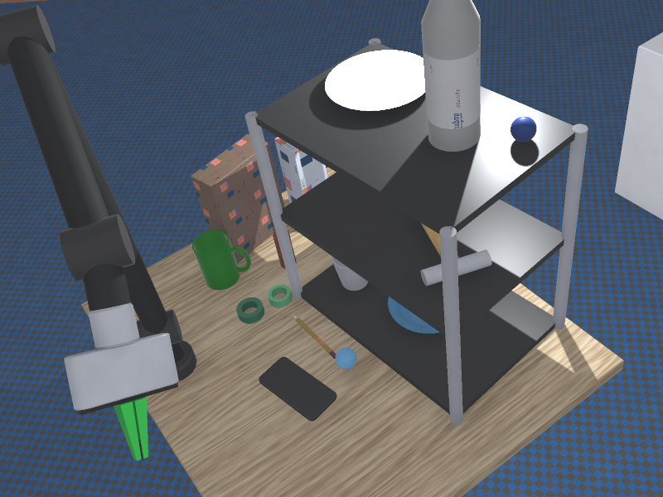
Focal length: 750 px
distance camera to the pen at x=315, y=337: 1.4 meters
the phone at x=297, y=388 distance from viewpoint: 1.4 meters
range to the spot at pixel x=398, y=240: 1.3 meters
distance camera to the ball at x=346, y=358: 1.4 meters
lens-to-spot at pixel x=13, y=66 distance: 0.9 meters
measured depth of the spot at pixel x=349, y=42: 4.1 meters
